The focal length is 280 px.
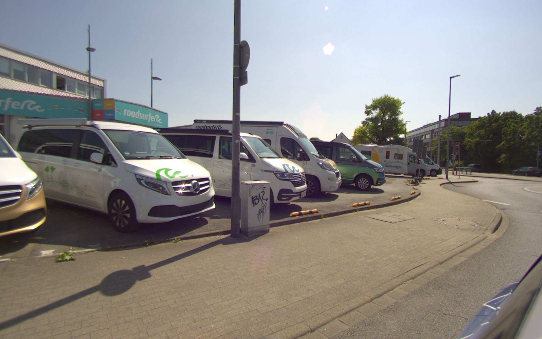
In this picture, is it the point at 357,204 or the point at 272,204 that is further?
the point at 357,204

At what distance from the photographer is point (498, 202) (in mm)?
11400

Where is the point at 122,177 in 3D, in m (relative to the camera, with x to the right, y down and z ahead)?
(-2.51, 0.18, 4.84)

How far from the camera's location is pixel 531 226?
23.9 ft

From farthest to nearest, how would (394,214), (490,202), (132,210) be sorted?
1. (490,202)
2. (394,214)
3. (132,210)

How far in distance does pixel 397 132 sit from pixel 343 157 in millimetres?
43627

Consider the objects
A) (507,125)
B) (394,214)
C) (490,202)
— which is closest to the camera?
(394,214)

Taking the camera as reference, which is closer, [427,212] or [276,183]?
[276,183]

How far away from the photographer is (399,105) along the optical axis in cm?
5068

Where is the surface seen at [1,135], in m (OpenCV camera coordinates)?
(-4.43, -0.49, 4.68)

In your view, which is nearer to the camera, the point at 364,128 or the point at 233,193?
the point at 233,193

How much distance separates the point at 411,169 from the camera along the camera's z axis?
2536 cm

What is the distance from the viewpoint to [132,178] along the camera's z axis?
188 inches

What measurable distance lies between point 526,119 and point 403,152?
179ft

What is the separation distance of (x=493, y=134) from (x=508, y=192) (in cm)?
5848

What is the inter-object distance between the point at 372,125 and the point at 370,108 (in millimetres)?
3292

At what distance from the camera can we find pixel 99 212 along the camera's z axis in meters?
5.32

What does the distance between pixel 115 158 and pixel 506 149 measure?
6682cm

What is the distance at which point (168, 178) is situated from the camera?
16.0 feet

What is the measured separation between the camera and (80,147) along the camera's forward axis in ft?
18.3

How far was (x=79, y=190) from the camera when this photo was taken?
5.43 meters

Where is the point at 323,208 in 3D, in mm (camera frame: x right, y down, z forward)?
(1550, 1122, 7804)

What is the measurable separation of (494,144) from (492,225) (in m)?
70.4
